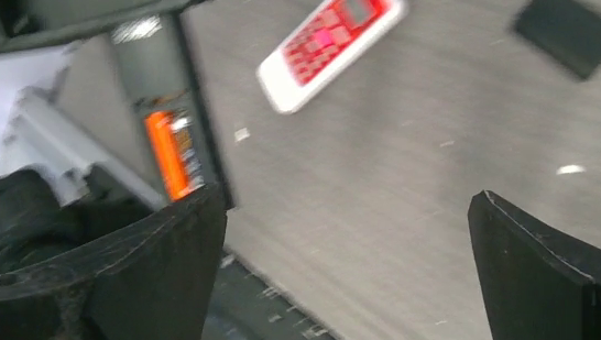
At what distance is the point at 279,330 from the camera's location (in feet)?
1.354

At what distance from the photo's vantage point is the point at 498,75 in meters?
0.306

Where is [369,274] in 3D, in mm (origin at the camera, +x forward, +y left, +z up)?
(364, -53, -79)

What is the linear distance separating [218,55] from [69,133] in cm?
25.9

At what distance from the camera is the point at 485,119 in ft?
1.021

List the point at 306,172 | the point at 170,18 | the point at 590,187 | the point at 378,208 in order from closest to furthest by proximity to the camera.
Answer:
the point at 170,18, the point at 590,187, the point at 378,208, the point at 306,172

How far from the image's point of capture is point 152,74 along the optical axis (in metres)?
0.212

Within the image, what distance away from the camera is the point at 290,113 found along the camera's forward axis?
0.414 m

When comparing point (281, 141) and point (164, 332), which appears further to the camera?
point (281, 141)

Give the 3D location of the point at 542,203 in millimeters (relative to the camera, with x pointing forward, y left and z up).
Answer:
(289, -154, -21)

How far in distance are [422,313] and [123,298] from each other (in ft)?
0.938

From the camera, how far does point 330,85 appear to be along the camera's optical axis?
0.388 meters

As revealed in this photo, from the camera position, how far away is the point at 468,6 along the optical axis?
0.319 m

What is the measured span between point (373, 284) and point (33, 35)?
0.269 meters

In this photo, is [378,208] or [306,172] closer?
[378,208]

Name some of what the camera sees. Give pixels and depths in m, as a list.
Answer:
- orange battery [162,152]: 0.224 m
- black remote [182,113]: 0.217 m

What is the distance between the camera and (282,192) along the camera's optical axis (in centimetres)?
41.7

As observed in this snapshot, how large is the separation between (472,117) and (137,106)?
215mm
